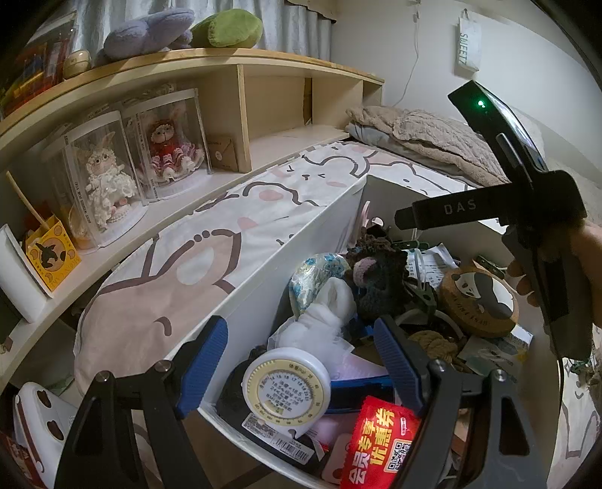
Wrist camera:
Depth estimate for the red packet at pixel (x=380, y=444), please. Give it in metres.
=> 0.097 metres
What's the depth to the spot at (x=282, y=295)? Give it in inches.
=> 7.3 inches
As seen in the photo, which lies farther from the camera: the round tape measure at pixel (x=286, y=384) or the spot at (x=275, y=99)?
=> The spot at (x=275, y=99)
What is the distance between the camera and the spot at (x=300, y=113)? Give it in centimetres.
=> 91.3 centimetres
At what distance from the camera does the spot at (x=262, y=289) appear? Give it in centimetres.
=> 15.3 centimetres
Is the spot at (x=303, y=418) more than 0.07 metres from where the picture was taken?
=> Yep
